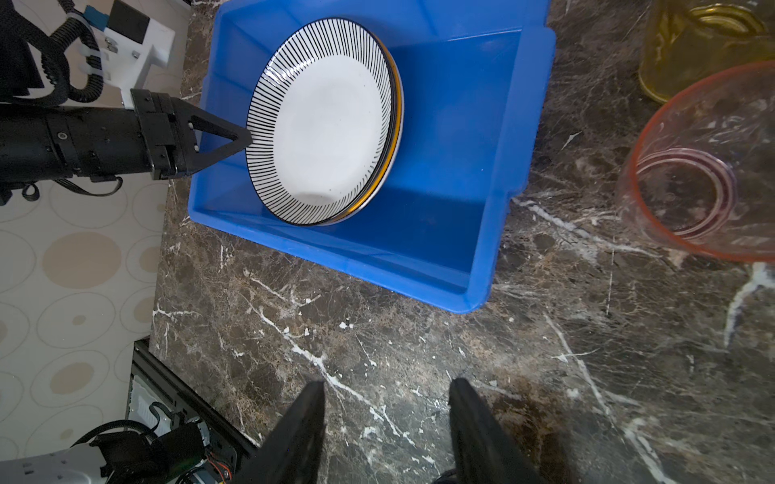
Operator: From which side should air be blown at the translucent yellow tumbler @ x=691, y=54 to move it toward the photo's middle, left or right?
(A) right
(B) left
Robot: A
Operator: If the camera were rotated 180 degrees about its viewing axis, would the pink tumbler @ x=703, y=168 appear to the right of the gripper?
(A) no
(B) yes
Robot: A
